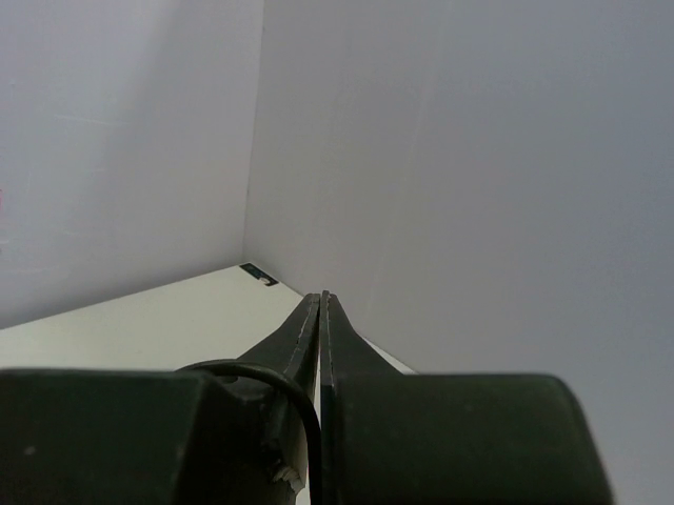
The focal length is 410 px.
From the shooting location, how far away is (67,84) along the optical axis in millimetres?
608

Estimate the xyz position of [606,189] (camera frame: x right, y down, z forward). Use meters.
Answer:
(0.322, -0.083, 0.490)

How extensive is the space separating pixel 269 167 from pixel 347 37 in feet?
1.020

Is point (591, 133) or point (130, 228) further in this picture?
point (130, 228)

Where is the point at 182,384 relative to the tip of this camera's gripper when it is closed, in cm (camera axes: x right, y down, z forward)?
(-0.6, -0.6, -11.7)

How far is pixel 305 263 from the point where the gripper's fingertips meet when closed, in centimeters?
72.2

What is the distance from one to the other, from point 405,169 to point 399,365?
34.4cm

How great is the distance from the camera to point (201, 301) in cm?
81.0

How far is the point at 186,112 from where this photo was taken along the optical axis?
0.760 m

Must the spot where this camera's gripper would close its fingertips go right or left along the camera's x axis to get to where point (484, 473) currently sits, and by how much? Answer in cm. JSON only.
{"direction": "right", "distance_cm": 1.7}

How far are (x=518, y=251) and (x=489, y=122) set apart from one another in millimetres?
184

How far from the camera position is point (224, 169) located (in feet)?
2.870

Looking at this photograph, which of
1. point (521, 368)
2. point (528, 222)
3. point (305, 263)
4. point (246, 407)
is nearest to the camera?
point (246, 407)

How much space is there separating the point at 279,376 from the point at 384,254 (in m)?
0.662

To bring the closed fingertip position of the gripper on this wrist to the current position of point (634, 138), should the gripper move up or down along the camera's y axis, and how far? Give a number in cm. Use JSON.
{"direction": "up", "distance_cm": 15.3}

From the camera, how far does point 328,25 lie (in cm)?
71.2

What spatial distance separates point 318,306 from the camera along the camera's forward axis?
0.129 meters

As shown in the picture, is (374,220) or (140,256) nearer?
(374,220)

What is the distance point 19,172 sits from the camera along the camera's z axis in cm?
60.5

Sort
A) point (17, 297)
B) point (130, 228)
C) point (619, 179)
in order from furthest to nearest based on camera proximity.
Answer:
point (130, 228) > point (17, 297) > point (619, 179)

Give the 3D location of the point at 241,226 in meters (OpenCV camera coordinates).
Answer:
(-0.226, -0.076, 0.974)

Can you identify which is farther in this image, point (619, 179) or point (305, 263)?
point (305, 263)

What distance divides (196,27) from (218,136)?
19.6cm

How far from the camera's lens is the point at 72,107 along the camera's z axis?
0.622 m

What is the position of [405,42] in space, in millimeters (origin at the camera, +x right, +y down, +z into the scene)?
(105, -330, 625)

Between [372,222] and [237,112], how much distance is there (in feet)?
1.217

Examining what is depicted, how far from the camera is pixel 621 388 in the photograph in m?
0.519
